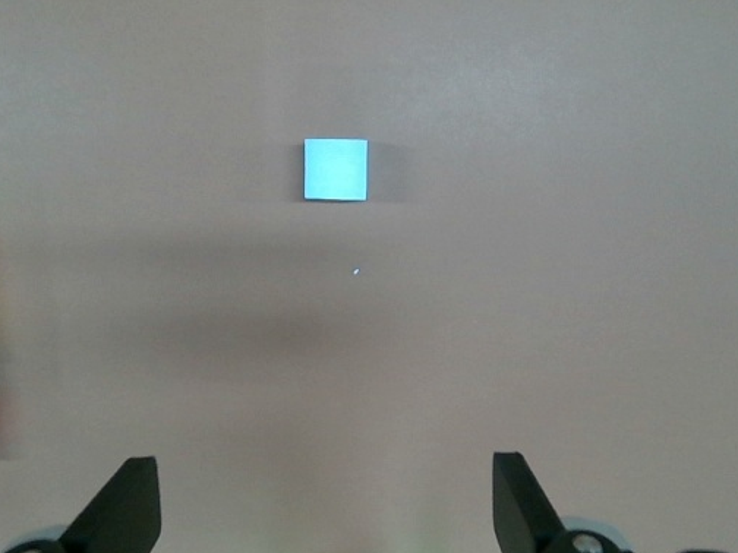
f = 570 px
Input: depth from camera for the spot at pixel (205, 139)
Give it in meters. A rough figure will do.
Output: The camera is 0.60 meters from the spot at pixel (205, 139).
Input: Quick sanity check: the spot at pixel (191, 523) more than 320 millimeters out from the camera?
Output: yes
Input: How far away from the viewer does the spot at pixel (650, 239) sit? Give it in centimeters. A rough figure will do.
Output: Roughly 62 centimeters from the viewpoint.
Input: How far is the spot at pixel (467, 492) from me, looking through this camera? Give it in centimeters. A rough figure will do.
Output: Somewhere near 69 centimeters.
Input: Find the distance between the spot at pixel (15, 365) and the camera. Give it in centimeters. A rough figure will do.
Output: Somewhere near 66 centimeters.
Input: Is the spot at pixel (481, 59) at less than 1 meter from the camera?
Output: yes
